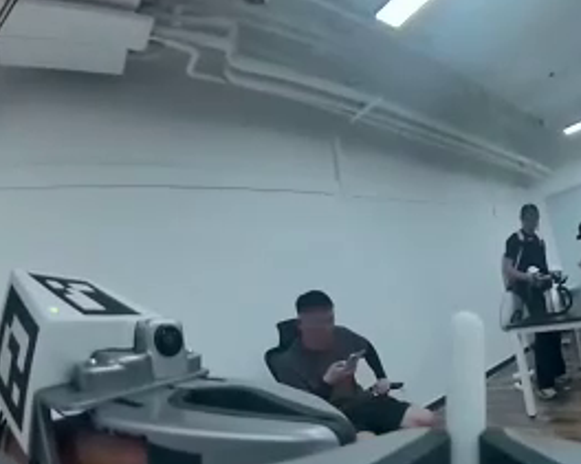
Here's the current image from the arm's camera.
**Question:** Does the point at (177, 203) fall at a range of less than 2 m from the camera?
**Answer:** No

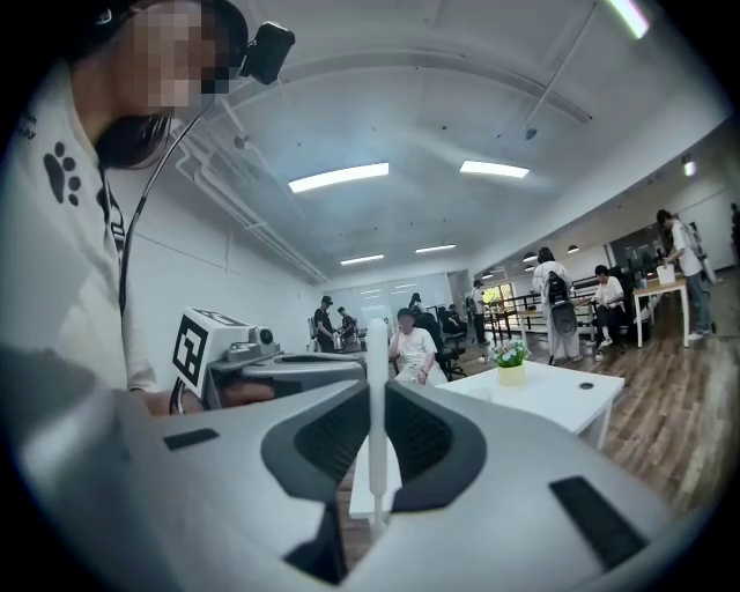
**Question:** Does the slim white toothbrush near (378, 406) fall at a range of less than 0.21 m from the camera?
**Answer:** Yes

